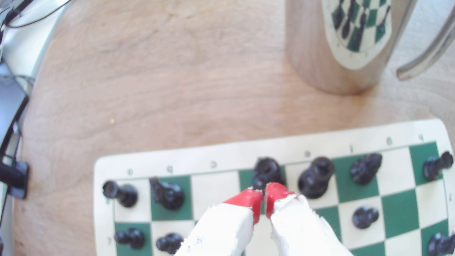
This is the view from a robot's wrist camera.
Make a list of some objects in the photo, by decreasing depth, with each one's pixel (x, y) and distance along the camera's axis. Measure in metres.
- black chess piece: [126, 195]; 0.220 m
- black chess piece: [170, 195]; 0.214 m
- black chess piece: [134, 238]; 0.212 m
- black chess piece: [362, 171]; 0.201 m
- green white chessboard: [398, 212]; 0.201 m
- black chess piece: [433, 166]; 0.196 m
- black chess piece: [313, 183]; 0.194 m
- black chess piece: [363, 217]; 0.192 m
- stainless steel pitcher: [339, 47]; 0.190 m
- black chess piece: [266, 170]; 0.180 m
- black chess piece: [357, 38]; 0.175 m
- black chess piece: [345, 30]; 0.172 m
- black chess piece: [337, 19]; 0.167 m
- green white chessboard: [377, 30]; 0.164 m

